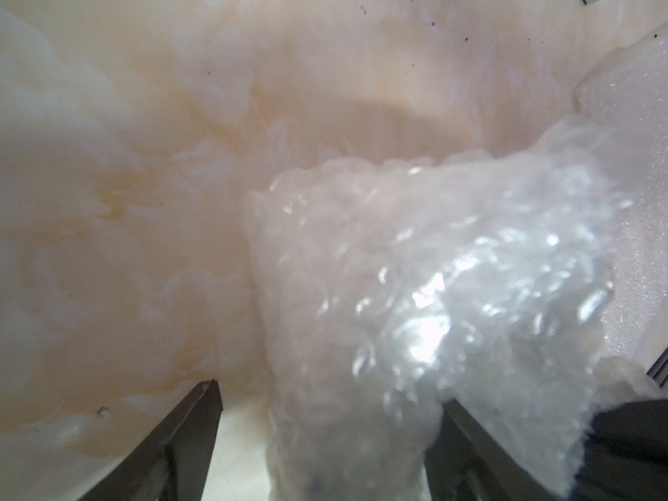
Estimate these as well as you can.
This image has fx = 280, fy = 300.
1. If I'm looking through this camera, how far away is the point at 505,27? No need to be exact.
164 millimetres
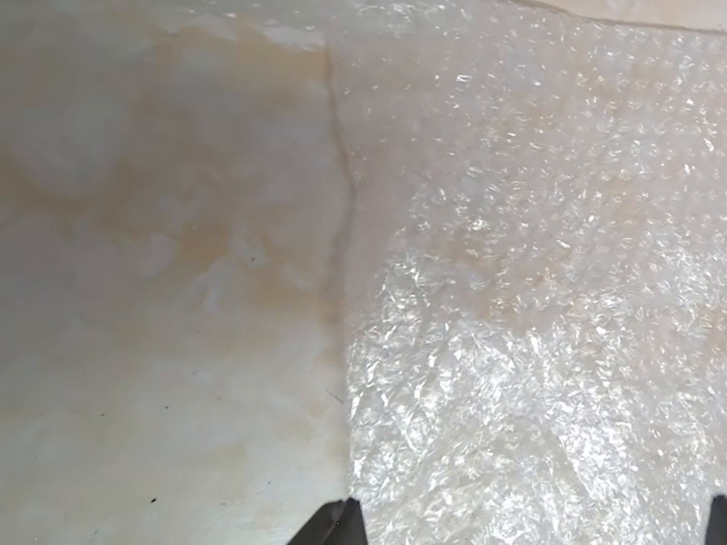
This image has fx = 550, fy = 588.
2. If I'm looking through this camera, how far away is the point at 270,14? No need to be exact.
191 millimetres
